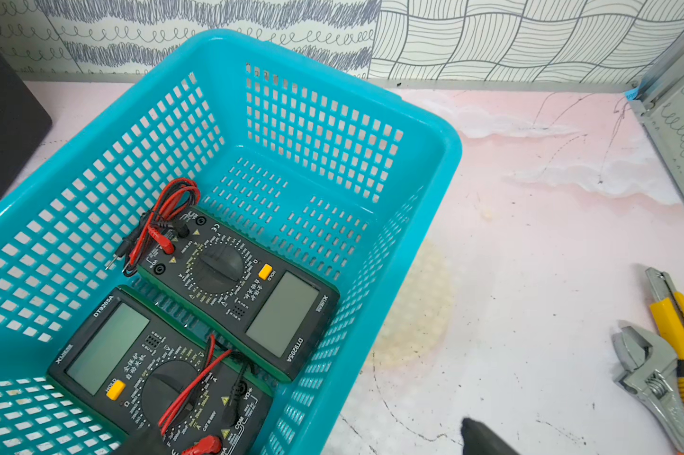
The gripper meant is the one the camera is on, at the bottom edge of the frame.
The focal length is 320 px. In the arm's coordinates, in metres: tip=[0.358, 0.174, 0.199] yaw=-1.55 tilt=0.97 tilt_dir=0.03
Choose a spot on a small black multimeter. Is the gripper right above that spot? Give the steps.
Small black multimeter: at (245, 289)
Spot straight below the gripper: (307, 445)
Error right in the image ≈ -0.055 m
Error up in the image ≈ 0.110 m
Image right, in the arm's axes = (cos(yaw), sin(yaw)) = (cos(-1.55), sin(-1.55)) = (0.021, -1.000)
Image up, in the arm's axes = (-sin(yaw), cos(yaw)) = (1.000, 0.021)
Move = error right × image right + error up × image up = -0.055 × (0.021, -1.000) + 0.110 × (1.000, 0.021) = (0.109, 0.057) m
Target = tip + move = (0.358, 0.174) + (0.109, 0.057) = (0.467, 0.231) m
Distance to move = √(0.109² + 0.057²) = 0.123 m
Lined up (within 0.02 m)? 0.123 ≥ 0.02, so no
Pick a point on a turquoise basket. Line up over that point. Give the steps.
Turquoise basket: at (321, 163)
Spot straight below the gripper: (307, 445)
Error right in the image ≈ 0.012 m
Error up in the image ≈ 0.245 m
Image right, in the arm's axes = (cos(yaw), sin(yaw)) = (cos(-1.55), sin(-1.55)) = (0.021, -1.000)
Image up, in the arm's axes = (-sin(yaw), cos(yaw)) = (1.000, 0.021)
Move = error right × image right + error up × image up = 0.012 × (0.021, -1.000) + 0.245 × (1.000, 0.021) = (0.245, -0.007) m
Target = tip + move = (0.358, 0.174) + (0.245, -0.007) = (0.603, 0.167) m
Distance to move = √(0.245² + (-0.007)²) = 0.245 m
Lined up before the move (within 0.02 m)? 0.245 ≥ 0.02, so no
